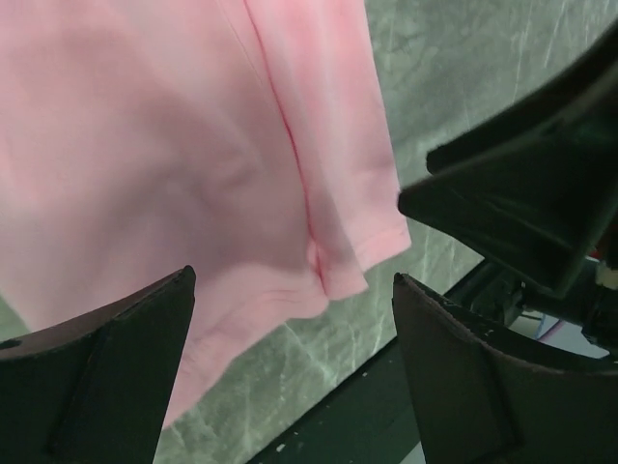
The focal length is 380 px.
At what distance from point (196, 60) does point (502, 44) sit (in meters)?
0.255

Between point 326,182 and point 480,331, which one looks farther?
point 326,182

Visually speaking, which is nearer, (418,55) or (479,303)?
(418,55)

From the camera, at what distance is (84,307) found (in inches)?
6.60

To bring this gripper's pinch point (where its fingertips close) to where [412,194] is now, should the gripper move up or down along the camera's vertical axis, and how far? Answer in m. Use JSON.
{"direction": "up", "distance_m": 0.036}

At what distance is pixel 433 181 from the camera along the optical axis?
16.9 centimetres

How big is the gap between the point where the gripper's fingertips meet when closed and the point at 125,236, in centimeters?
8.2

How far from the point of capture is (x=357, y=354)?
0.909ft

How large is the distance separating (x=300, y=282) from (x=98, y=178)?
4.87 inches

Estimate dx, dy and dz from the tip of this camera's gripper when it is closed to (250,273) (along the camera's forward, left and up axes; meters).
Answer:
(0.063, 0.026, -0.004)

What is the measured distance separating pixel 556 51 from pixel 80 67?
1.291 feet

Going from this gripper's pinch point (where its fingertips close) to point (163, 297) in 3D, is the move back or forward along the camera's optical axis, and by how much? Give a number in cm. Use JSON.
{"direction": "back", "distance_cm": 3.1}

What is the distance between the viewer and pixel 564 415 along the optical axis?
0.054m

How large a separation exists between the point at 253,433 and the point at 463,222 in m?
0.181

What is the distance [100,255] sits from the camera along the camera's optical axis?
6.59 inches

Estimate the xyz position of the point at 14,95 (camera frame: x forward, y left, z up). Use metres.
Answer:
(0.140, 0.109, 0.052)

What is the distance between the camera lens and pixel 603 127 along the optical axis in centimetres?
11.4

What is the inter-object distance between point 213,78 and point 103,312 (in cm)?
12.5

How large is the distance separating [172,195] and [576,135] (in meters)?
0.163

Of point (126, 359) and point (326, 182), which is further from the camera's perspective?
point (326, 182)

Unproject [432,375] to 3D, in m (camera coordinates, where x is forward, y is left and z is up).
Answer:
(0.102, -0.034, -0.038)

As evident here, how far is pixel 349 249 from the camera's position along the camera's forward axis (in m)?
0.234

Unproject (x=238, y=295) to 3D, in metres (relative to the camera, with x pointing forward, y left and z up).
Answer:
(0.211, 0.038, -0.034)

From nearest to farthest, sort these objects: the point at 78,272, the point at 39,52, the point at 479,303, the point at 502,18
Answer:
the point at 39,52
the point at 78,272
the point at 502,18
the point at 479,303

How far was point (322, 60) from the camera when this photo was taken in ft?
0.690

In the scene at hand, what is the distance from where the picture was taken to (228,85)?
0.184 meters

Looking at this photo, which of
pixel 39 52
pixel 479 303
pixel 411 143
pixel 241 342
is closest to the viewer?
pixel 39 52
